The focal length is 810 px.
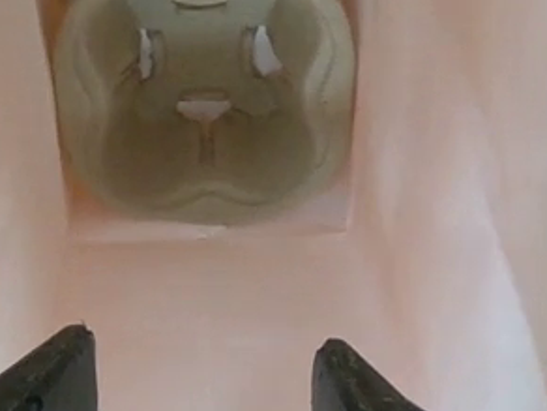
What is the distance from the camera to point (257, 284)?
0.306 m

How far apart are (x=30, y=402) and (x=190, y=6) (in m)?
0.201

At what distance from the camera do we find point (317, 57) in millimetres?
292

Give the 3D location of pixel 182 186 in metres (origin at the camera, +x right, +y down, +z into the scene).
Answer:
(-0.036, -0.007, 0.316)

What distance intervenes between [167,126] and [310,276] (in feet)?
0.263

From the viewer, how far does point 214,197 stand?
1.046 feet

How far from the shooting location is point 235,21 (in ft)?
0.947

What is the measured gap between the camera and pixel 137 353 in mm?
273

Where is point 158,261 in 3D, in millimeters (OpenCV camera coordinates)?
(-46, 22, 314)

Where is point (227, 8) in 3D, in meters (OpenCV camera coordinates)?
(-0.016, -0.068, 0.284)

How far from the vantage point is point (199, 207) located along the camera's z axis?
0.321 meters

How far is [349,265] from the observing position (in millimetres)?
315

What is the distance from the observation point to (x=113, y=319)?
0.288 meters

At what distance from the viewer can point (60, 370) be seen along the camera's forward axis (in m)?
0.120
